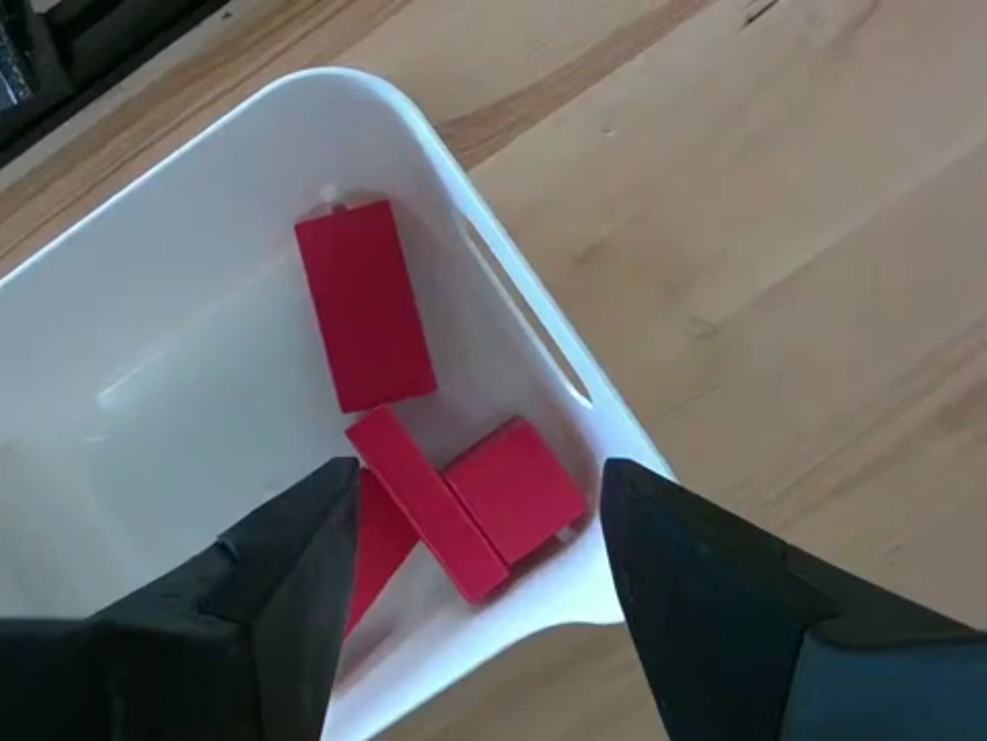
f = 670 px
the red block @ (377,357) width estimate - 30 millimetres
est. length of the red block @ (377,357) - 60 millimetres
